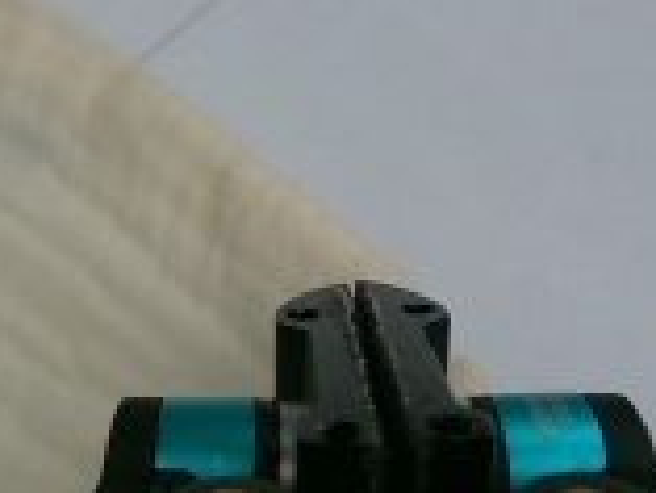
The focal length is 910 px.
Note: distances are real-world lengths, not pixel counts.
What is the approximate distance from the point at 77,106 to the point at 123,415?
0.104 meters

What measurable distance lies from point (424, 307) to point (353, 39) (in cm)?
10.1

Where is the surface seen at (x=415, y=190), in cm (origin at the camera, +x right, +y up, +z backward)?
(1.7, 1.1, -18.3)

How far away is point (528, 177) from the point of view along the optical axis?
188mm

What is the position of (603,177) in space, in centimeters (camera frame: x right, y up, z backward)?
(5.5, 1.3, -19.1)

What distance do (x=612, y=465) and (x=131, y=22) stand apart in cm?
14.3

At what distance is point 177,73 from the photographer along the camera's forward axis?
185 mm

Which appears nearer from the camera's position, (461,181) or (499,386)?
(499,386)

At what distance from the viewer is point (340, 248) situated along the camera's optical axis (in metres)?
0.173

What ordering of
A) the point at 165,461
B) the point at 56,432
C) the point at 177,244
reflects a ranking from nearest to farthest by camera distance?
the point at 165,461 < the point at 56,432 < the point at 177,244

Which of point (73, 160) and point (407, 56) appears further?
point (407, 56)

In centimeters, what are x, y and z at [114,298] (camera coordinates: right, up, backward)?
(-3.8, -0.9, -16.0)

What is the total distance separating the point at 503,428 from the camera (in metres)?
0.084

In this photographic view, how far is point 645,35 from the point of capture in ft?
0.694

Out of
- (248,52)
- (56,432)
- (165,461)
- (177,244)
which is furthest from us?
(248,52)

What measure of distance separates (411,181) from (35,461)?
9.0 cm

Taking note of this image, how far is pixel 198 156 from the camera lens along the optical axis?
0.579 ft

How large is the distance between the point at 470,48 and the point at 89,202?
89 millimetres

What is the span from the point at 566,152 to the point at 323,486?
130 millimetres

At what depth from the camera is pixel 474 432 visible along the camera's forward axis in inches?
3.12

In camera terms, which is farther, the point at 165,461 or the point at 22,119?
the point at 22,119

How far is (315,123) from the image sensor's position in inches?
7.31

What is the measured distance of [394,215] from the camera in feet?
0.587
